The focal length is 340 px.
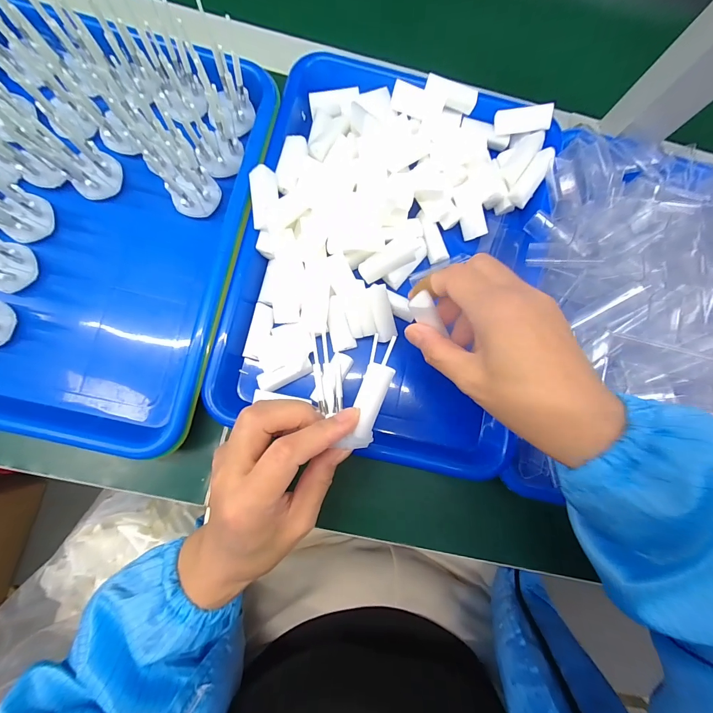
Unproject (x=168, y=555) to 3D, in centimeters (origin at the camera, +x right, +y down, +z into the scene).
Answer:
(-13.4, 14.2, 23.7)

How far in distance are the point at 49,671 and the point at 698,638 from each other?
0.398 meters

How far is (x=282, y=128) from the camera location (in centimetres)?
29.9

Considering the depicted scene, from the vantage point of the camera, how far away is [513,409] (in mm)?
187

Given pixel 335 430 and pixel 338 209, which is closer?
pixel 335 430

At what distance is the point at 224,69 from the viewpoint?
27.2cm

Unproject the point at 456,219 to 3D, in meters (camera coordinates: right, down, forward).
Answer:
(0.090, -0.122, 0.303)

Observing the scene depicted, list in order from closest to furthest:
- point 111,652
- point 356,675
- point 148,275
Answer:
1. point 111,652
2. point 356,675
3. point 148,275

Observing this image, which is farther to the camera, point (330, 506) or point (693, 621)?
point (330, 506)

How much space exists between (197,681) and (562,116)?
22.28 inches

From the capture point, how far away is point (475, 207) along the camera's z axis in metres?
0.296

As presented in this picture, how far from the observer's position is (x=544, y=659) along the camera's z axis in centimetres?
27.3

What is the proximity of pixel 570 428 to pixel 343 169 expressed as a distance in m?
0.255

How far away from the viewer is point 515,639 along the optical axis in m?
0.244

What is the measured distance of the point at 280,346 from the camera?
27.7cm

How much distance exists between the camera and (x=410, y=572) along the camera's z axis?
340 millimetres

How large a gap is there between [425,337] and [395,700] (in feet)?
0.800

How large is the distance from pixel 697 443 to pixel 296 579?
34.2 centimetres

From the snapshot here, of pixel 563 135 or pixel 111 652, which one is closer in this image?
pixel 111 652

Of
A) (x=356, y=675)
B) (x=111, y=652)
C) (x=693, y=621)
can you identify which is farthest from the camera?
(x=356, y=675)

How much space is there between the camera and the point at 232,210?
0.272m

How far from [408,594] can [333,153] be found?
40.8 centimetres

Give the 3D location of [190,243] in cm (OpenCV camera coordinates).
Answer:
(-14.0, -9.6, 29.2)
